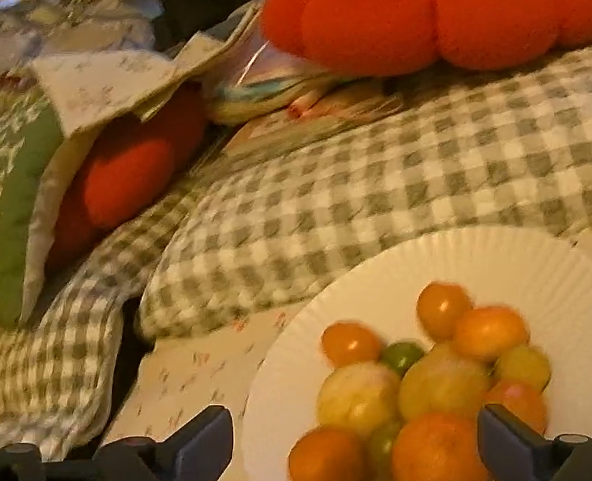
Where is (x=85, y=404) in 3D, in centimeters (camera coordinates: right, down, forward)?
(-18.8, 13.9, 42.9)

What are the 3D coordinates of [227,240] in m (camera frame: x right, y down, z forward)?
(-0.058, 0.000, 0.452)

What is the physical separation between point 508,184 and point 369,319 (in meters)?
0.133

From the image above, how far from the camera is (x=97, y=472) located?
0.085 m

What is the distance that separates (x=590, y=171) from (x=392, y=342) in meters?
0.178

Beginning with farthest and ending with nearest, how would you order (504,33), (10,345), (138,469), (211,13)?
1. (211,13)
2. (10,345)
3. (504,33)
4. (138,469)

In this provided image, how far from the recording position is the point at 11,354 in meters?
0.544

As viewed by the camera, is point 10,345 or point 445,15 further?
point 10,345

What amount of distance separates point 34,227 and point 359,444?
0.456 metres

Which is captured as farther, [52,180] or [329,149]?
[52,180]

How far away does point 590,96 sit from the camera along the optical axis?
34.2 centimetres

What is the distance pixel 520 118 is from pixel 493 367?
0.208m

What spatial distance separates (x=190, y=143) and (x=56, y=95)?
0.191 m

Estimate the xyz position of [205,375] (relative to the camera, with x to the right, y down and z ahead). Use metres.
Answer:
(-0.075, 0.108, 0.421)

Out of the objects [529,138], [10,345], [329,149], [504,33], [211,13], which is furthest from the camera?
[211,13]

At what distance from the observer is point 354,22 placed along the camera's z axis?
0.431m

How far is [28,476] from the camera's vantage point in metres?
0.074

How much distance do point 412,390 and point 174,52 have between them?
813mm

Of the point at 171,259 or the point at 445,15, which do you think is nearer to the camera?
the point at 445,15

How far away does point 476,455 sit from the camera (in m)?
0.188

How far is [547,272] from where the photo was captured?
27.1cm

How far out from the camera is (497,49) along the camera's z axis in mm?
404

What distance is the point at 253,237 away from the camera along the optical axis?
0.439 meters
